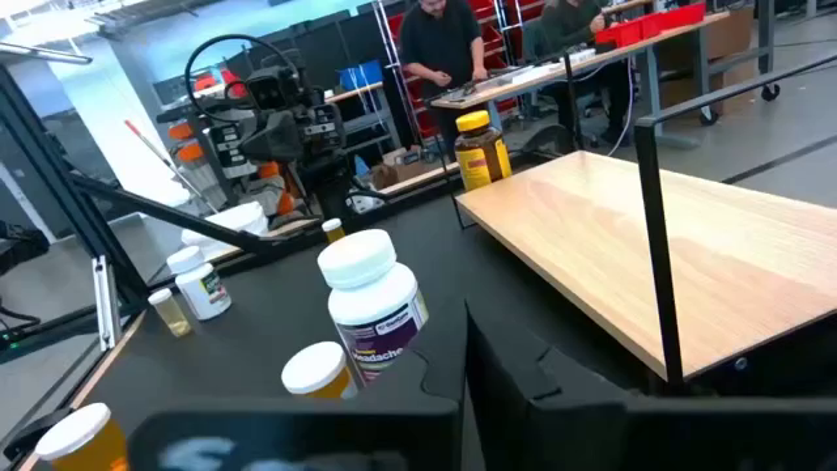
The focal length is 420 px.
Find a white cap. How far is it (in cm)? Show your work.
Location: (356, 261)
Edge pixels: (322, 271), (393, 247)
Apparent size = √((393 − 322)² + (271 − 247)²) = 75 px
Actual size ≈ 4.9 cm
Depth = focal length × actual size ÷ apparent size = 420 × 4.9 ÷ 75 = 27.4 cm
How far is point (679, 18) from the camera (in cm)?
245.4
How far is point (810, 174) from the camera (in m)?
2.08
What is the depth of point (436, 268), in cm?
51.2
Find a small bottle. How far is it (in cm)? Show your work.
Location: (161, 300)
Edge pixels: (157, 292), (182, 335)
Apparent size = √((182 − 157)² + (335 − 292)²) = 50 px
Actual size ≈ 6.6 cm
Depth = focal length × actual size ÷ apparent size = 420 × 6.6 ÷ 50 = 55.4 cm
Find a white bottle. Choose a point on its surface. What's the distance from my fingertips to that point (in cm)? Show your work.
Where the fingertips would meet: at (461, 310), depth ≈ 10.9 cm
White bottle: at (202, 288), depth ≈ 56.4 cm
Forward = object depth − fingertip depth = 56.4 − 10.9 = 45.5 cm
Right of the fingertips ≈ -30.3 cm
Down from the fingertips ≈ 4.9 cm
Distance = √(forward² + right² + down²) = √(45.5² + (-30.3)² + 4.9²) = 54.9 cm
